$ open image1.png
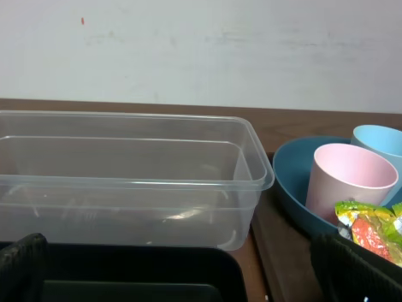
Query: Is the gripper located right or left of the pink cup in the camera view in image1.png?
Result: Left.
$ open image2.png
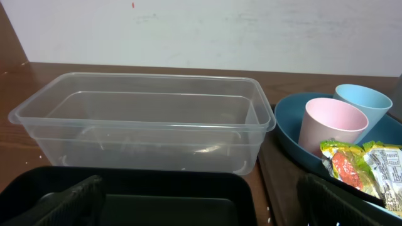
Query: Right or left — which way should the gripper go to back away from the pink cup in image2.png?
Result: Left.
